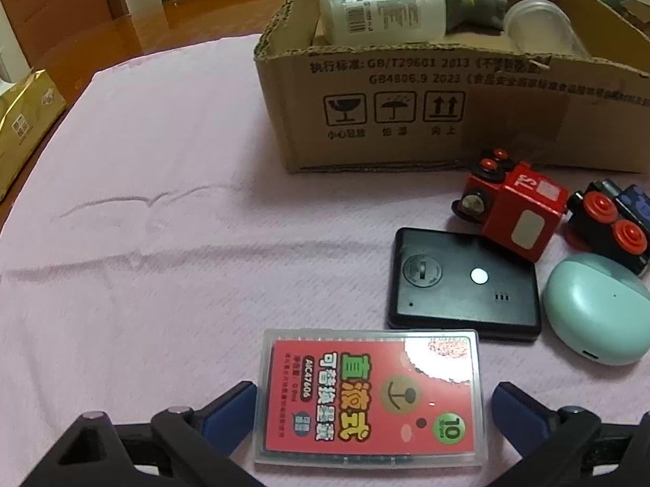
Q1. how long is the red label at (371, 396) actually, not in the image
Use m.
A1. 0.079 m

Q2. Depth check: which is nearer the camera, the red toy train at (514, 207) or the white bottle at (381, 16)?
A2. The red toy train

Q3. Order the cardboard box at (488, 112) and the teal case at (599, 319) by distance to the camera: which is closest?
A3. The teal case

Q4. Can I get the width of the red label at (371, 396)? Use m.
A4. 0.042 m

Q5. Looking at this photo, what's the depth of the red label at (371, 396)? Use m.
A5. 0.141 m

